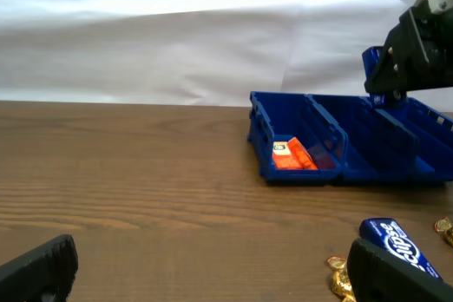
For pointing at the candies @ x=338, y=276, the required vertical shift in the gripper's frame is down.
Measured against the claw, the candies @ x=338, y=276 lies right.
